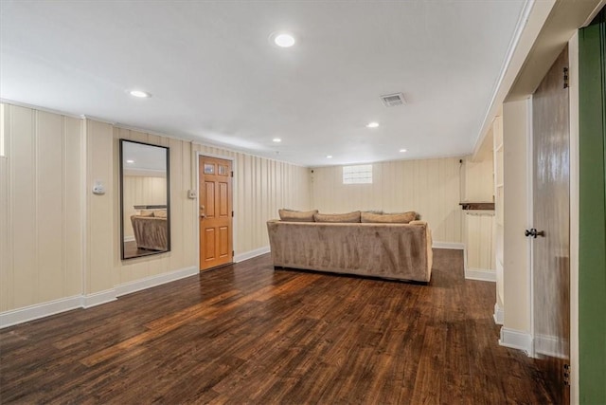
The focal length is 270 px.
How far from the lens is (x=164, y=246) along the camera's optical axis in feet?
14.2

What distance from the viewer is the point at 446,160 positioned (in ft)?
22.8

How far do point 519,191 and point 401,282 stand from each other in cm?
231

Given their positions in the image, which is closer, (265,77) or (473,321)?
(265,77)

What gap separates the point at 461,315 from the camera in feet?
9.50

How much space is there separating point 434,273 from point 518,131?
299 centimetres

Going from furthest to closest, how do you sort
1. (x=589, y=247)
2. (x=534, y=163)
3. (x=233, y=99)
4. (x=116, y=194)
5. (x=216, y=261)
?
(x=216, y=261) > (x=116, y=194) > (x=233, y=99) > (x=534, y=163) > (x=589, y=247)

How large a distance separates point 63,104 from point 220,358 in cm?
312

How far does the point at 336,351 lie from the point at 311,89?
2350 millimetres

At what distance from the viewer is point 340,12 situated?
4.99 feet

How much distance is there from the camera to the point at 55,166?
3193 millimetres

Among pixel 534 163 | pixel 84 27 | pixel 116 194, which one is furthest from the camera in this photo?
pixel 116 194

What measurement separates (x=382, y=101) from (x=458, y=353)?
2.46 meters

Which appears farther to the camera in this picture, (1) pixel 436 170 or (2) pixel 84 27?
(1) pixel 436 170

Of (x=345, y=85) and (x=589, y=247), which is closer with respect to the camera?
(x=589, y=247)

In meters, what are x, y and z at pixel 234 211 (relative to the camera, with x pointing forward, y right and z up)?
(5.67, -1.43, -0.18)

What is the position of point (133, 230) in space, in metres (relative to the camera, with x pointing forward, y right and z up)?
(3.93, -2.46, -0.40)

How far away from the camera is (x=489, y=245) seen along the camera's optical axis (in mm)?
3969

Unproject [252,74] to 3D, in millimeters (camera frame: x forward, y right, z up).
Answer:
(2281, -425, 1074)

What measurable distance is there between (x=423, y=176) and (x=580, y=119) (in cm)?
622

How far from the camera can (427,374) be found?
1.93 metres

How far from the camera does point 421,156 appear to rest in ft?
21.9

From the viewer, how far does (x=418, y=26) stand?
5.40ft
